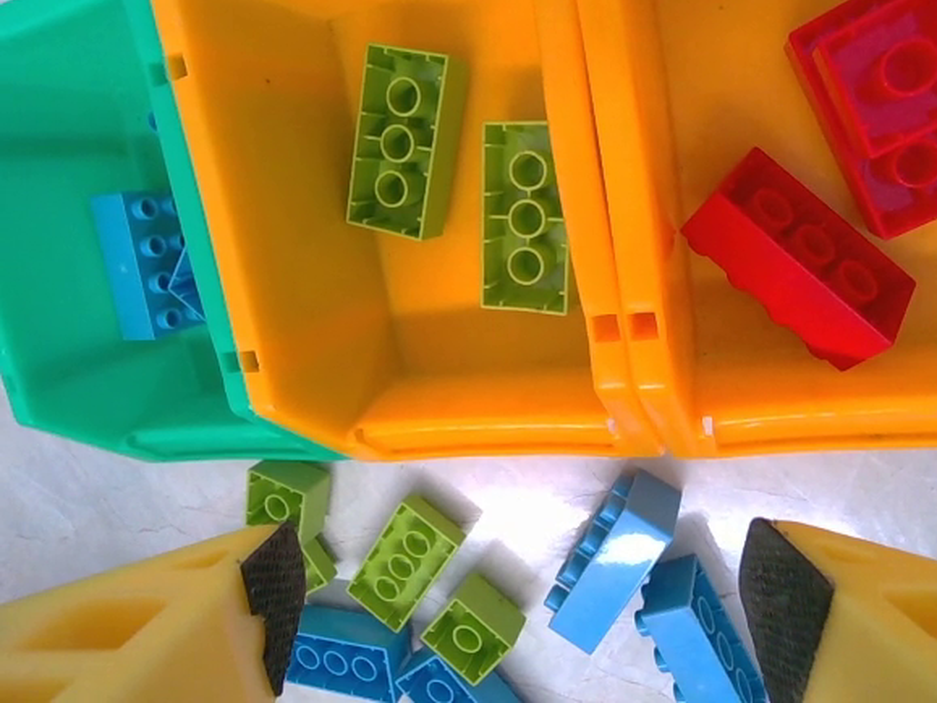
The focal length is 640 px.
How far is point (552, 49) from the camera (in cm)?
14.6
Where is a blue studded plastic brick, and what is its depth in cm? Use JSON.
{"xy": [627, 536], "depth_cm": 22.2}
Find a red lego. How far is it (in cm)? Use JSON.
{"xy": [821, 281], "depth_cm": 17.4}
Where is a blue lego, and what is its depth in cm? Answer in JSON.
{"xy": [138, 225], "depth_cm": 26.7}
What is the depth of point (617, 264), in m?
0.151
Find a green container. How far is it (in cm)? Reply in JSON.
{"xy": [84, 83], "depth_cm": 25.5}
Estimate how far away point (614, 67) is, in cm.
14.1
